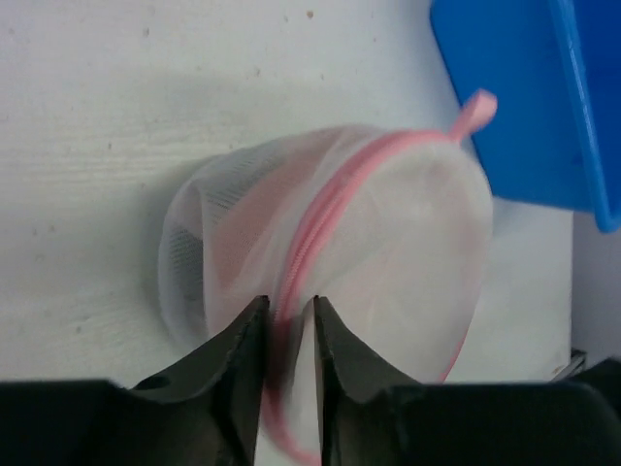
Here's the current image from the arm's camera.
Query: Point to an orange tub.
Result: Not in the image.
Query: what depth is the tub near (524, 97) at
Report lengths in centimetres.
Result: 34.3
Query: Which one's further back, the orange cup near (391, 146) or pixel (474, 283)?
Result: No orange cup in view.
